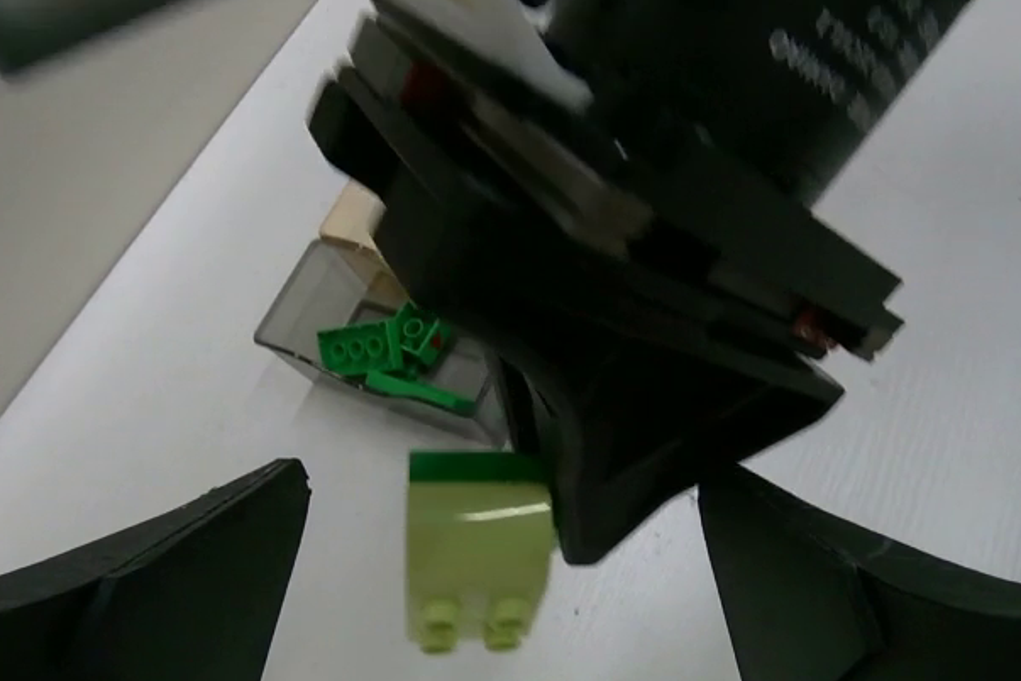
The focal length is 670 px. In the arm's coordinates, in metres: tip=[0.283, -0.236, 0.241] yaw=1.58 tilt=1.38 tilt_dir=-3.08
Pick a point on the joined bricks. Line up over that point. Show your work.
Joined bricks: pixel (471, 563)
Where the gripper would land: (627, 626)
Error right in the picture ≈ -0.008 m
Error up in the picture ≈ -0.018 m (measured in the arm's xy plane; from this camera angle, the point appears above the landing spot)
Picture right, in the arm's axes = (cos(yaw), sin(yaw)) = (cos(1.58), sin(1.58)) = (-0.009, 1.000)
Picture up, in the arm's axes = (-sin(yaw), cos(yaw)) = (-1.000, -0.009)
Move = error right · picture right + error up · picture up = -0.008 · (-0.009, 1.000) + (-0.018) · (-1.000, -0.009) = (0.018, -0.008) m
Target = tip + move = (0.283, -0.236) + (0.018, -0.008) = (0.301, -0.244) m
Distance to move = √(0.018² + (-0.008)²) = 0.01970 m
Lined up before the move (within 0.02 m)? 0.01970 < 0.02, so yes
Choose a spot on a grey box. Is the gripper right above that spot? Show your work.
Grey box: pixel (302, 315)
Where the gripper would land: (627, 626)
Error right in the picture ≈ -0.188 m
Error up in the picture ≈ 0.195 m
Picture right, in the arm's axes = (cos(yaw), sin(yaw)) = (cos(1.58), sin(1.58)) = (-0.009, 1.000)
Picture up, in the arm's axes = (-sin(yaw), cos(yaw)) = (-1.000, -0.009)
Move = error right · picture right + error up · picture up = -0.188 · (-0.009, 1.000) + 0.195 · (-1.000, -0.009) = (-0.193, -0.190) m
Target = tip + move = (0.283, -0.236) + (-0.193, -0.190) = (0.090, -0.426) m
Distance to move = √((-0.193)² + (-0.190)²) = 0.271 m
Lined up (within 0.02 m)? 0.271 ≥ 0.02, so no
